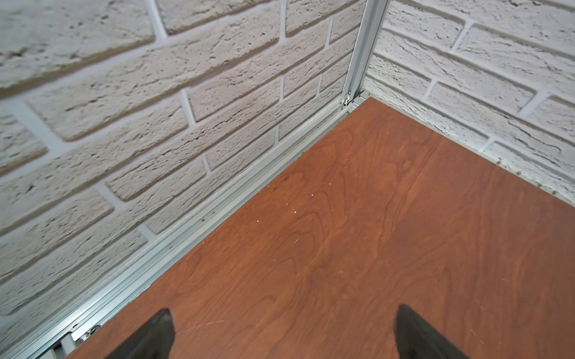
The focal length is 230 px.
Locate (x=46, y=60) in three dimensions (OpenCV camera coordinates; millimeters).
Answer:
(-161, -75, 152)

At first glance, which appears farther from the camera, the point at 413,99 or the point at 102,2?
the point at 413,99

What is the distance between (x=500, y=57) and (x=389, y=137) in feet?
0.62

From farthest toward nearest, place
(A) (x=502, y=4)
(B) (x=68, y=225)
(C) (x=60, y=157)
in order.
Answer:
(A) (x=502, y=4), (B) (x=68, y=225), (C) (x=60, y=157)

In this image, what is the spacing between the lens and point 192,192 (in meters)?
0.34

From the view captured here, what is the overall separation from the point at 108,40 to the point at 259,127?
225 mm

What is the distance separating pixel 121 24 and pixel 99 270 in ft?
0.92

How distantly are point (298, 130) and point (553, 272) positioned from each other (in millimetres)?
437

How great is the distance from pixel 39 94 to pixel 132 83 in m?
0.06

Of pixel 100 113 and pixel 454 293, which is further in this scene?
pixel 454 293

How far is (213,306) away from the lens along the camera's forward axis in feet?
0.86

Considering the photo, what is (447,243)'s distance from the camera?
1.050 feet

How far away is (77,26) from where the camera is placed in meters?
0.15

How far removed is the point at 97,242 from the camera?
0.27m

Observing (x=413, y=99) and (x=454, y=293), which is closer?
(x=454, y=293)

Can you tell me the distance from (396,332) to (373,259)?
0.22m

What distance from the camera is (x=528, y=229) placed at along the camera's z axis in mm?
339

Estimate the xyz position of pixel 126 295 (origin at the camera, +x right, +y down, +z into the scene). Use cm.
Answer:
(-20.4, 13.8, 28.4)

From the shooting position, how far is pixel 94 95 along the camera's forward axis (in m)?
0.18

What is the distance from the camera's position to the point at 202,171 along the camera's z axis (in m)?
0.33

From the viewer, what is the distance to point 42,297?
253 millimetres

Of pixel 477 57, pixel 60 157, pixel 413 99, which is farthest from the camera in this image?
pixel 413 99

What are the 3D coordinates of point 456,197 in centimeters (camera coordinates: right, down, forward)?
(27.2, 2.7, 36.4)
